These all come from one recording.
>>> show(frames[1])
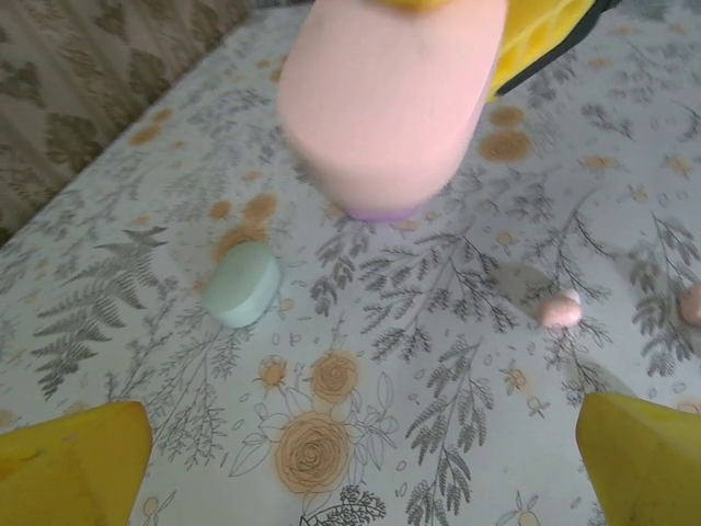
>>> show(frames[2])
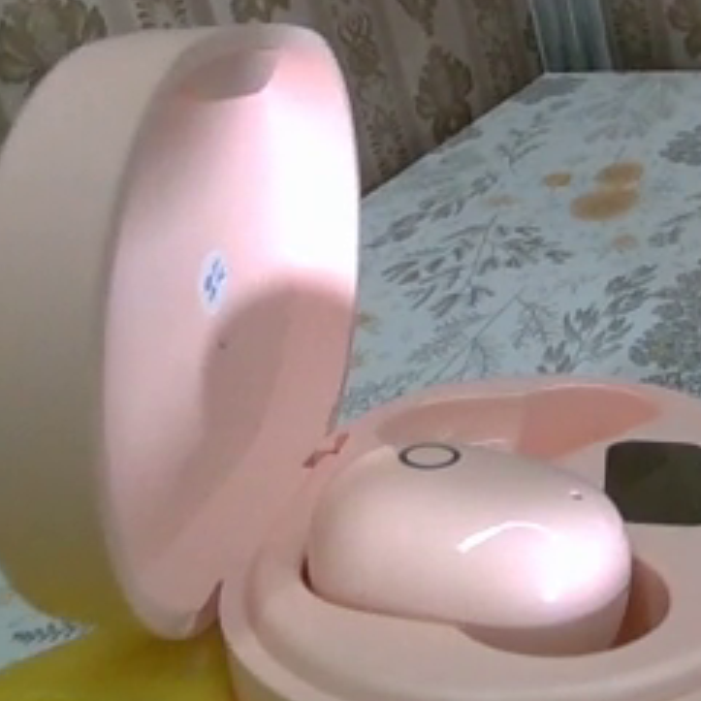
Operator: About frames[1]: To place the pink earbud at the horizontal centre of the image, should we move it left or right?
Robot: left
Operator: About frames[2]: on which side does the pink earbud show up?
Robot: right
